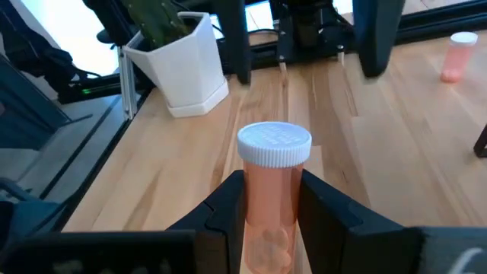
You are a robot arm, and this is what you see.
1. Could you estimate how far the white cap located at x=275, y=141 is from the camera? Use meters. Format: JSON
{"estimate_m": 0.088}
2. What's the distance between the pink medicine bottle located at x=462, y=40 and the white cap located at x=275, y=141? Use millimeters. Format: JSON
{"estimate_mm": 366}
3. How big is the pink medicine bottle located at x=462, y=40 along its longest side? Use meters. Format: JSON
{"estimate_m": 0.065}
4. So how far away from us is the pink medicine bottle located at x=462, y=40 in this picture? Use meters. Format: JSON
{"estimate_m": 0.311}
